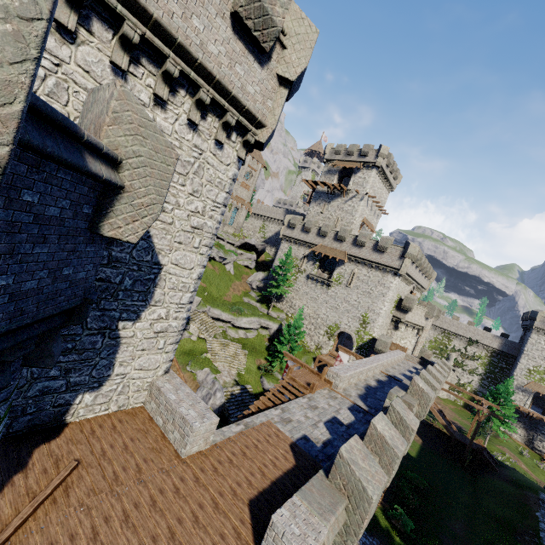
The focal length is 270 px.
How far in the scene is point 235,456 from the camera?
28.3 ft

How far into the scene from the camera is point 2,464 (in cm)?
602

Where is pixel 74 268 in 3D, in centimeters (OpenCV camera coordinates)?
(-307, -6, 423)

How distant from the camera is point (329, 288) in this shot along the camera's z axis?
39.6 m

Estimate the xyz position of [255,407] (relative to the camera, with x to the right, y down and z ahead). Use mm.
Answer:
(-868, 7054, 14242)

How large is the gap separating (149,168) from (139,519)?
23.9 ft

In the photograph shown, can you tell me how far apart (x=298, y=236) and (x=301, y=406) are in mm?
33292

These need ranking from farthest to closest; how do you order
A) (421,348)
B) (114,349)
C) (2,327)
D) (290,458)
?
(421,348), (290,458), (114,349), (2,327)

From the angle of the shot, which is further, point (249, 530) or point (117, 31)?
point (249, 530)

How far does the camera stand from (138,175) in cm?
453

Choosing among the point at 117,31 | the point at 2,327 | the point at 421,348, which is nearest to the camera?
the point at 2,327

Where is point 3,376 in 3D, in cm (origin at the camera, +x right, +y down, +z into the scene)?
(-395, 153, 400)

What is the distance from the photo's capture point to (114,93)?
3.98 metres

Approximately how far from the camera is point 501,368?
176 ft

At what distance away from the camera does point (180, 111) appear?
7305mm

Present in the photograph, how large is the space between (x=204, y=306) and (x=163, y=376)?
26.0m

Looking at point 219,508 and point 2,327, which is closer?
point 2,327

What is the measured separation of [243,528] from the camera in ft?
21.5

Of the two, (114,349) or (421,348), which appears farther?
(421,348)

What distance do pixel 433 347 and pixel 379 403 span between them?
174ft

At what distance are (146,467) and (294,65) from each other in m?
12.6

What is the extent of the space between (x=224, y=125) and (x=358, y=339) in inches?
1321

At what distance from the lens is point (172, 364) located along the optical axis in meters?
10.8
